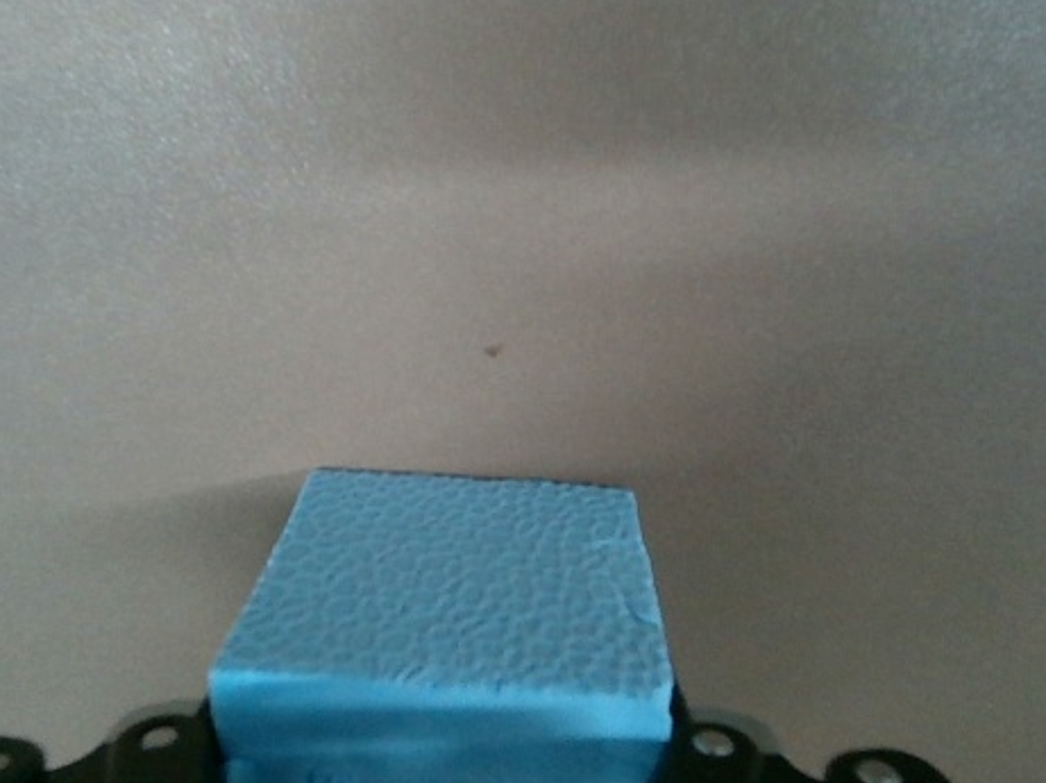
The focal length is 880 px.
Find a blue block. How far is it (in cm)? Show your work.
Position in the image: (443, 675)
Opposite edges: (212, 682), (672, 682)
Span in pixels = 672 - 212 = 460 px
True span ≈ 5.7 cm
Distance = focal length * true span / span in pixels = 880 * 5.7 / 460 = 10.9 cm
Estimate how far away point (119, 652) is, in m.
0.17
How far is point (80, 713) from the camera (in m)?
0.17
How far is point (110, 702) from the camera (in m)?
0.17
